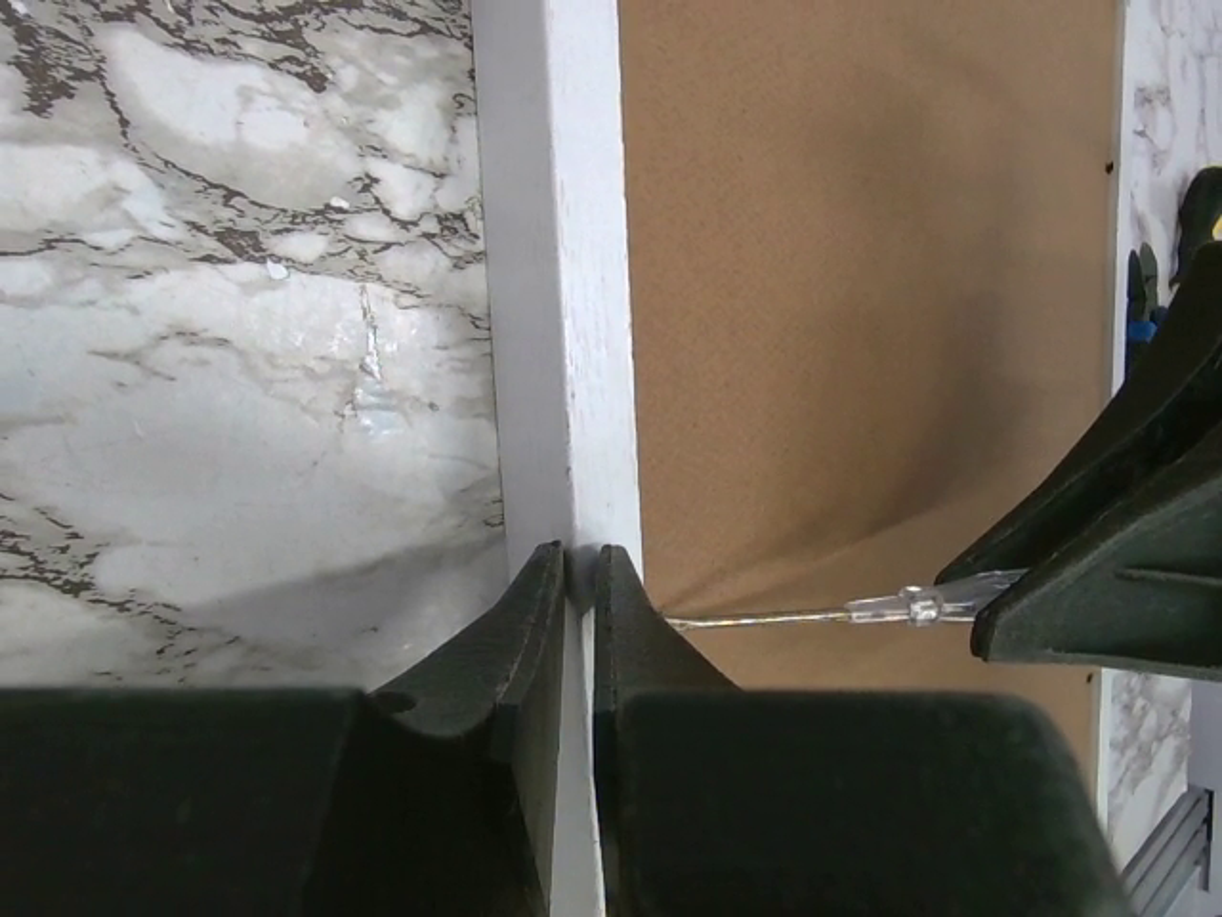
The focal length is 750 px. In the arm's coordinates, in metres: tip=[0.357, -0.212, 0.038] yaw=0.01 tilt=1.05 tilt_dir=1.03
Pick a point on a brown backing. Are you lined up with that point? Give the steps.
Brown backing: at (867, 180)
Going straight down, the gripper lands at: (579, 561)
Error right in the image: about 0.118 m
Error up in the image: about 0.103 m
Image right, in the arm's axes = (cos(yaw), sin(yaw)) = (cos(0.01), sin(0.01)) = (1.000, 0.010)
Image up, in the arm's axes = (-sin(yaw), cos(yaw)) = (-0.010, 1.000)
Move = error right * image right + error up * image up = 0.118 * (1.000, 0.010) + 0.103 * (-0.010, 1.000) = (0.117, 0.104) m
Target = tip + move = (0.357, -0.212) + (0.117, 0.104) = (0.474, -0.108) m
Distance to move = sqrt(0.117^2 + 0.104^2) = 0.157 m
Lined up (within 0.02 m)? 0.157 >= 0.02, so no
